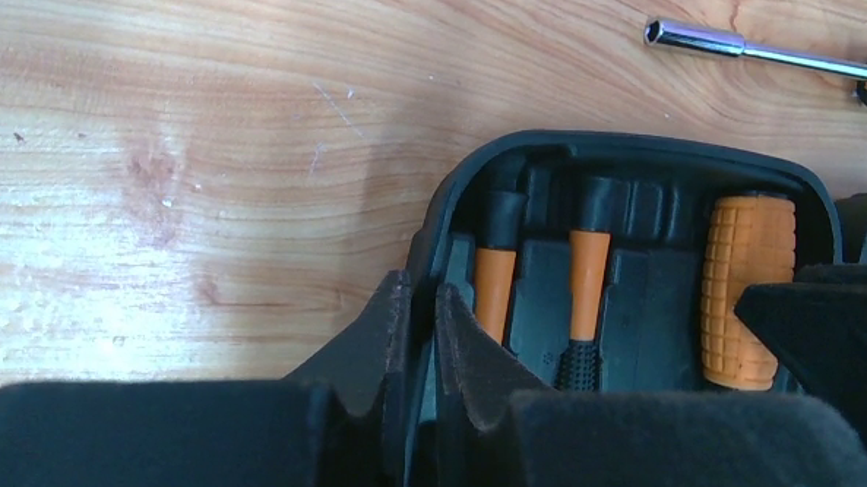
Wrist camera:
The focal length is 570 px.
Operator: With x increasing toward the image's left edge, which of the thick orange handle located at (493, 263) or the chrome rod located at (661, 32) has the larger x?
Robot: the thick orange handle
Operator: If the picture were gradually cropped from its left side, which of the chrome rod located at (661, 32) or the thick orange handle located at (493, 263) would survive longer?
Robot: the chrome rod
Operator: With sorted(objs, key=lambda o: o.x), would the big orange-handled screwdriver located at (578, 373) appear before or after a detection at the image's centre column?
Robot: after
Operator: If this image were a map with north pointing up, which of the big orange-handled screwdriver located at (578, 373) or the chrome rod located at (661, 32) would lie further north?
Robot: the chrome rod
